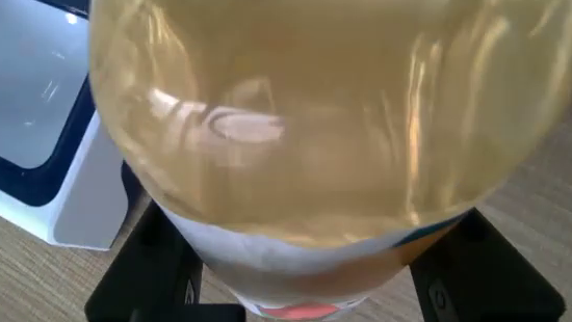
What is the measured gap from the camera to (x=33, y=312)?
0.174 m

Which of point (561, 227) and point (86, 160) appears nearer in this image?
point (86, 160)

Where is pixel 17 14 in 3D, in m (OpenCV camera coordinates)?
(-0.111, -0.061, 0.133)

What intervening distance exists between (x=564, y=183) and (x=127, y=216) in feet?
0.740

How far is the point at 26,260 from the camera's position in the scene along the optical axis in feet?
0.593

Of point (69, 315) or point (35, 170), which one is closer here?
point (35, 170)

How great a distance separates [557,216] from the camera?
0.579 feet

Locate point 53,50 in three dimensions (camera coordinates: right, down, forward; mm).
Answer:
(-95, -45, 133)

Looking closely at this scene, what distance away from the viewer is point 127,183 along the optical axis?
6.30 inches

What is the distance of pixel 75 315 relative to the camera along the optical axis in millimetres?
173

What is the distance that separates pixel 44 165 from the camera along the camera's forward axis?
130 mm

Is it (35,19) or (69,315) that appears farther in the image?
(69,315)

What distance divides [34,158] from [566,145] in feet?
0.828

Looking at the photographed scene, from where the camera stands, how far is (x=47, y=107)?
0.132 m

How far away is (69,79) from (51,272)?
0.112 metres

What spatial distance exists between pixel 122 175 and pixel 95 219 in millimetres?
23

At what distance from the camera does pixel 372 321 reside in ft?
0.558

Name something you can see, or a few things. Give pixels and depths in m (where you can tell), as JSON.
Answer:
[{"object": "scanner", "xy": [7, 108], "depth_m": 0.131}, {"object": "bottle", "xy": [331, 108]}]
